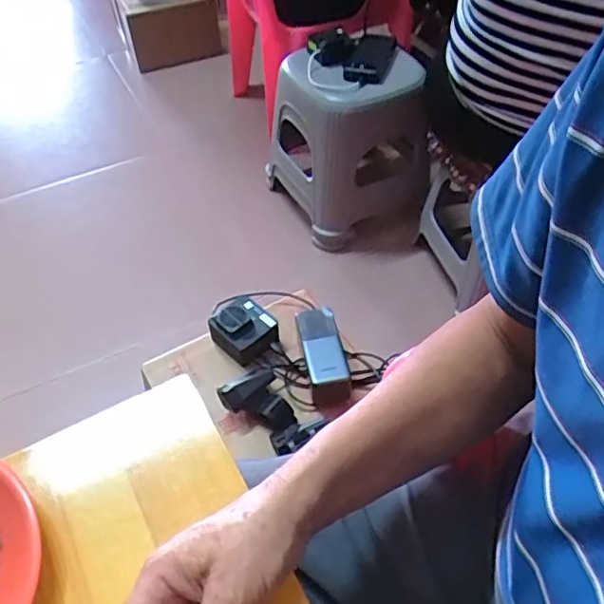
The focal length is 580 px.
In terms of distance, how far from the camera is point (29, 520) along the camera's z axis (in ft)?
1.343

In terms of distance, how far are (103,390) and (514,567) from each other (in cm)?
102.4

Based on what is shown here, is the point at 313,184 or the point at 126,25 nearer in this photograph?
the point at 313,184

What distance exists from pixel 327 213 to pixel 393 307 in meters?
0.361

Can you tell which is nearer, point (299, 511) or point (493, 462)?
point (299, 511)

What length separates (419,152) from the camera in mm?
1263

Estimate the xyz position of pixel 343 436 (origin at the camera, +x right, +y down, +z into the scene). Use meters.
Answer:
(0.027, 0.087, 0.377)

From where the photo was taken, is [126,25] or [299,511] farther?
[126,25]

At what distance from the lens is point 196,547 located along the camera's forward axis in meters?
0.327

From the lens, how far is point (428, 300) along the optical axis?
1493mm

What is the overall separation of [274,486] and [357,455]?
0.059 metres

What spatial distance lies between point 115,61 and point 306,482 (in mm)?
1824

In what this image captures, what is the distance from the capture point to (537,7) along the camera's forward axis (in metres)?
0.812

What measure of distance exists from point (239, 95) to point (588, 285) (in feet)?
5.195

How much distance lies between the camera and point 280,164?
54.43 inches

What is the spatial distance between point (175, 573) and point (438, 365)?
8.64 inches

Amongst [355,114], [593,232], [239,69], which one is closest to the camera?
[593,232]

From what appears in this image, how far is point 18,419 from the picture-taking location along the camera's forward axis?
3.737 ft

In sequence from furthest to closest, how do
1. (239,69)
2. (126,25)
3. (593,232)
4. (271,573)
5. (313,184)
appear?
(126,25) > (239,69) > (313,184) > (271,573) > (593,232)

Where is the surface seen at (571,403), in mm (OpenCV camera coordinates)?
(144, 54, 311)

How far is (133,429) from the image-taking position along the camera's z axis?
1.498 feet

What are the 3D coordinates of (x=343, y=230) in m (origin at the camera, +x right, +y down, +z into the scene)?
(0.090, -0.157, 1.268)

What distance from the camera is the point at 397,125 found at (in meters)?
1.201
